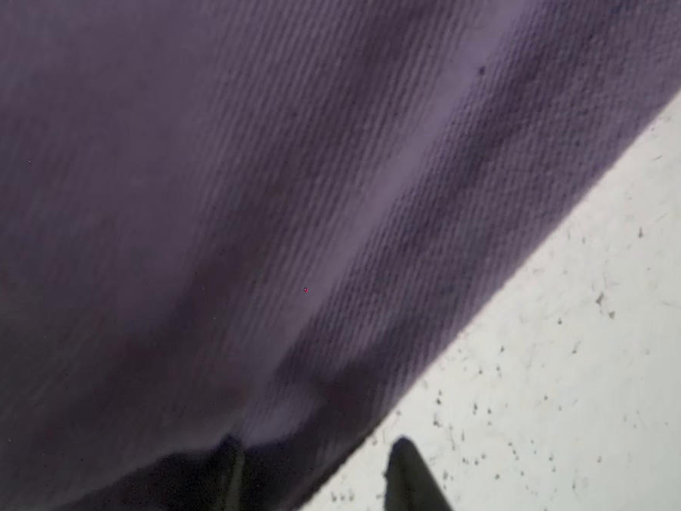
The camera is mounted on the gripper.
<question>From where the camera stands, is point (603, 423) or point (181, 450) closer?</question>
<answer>point (181, 450)</answer>
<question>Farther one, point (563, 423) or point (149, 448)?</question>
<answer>point (563, 423)</answer>
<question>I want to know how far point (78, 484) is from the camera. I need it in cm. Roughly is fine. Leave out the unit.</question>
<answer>9</answer>
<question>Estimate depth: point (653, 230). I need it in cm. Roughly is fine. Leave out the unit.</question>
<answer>18</answer>
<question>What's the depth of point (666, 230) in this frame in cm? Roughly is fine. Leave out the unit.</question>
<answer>19</answer>
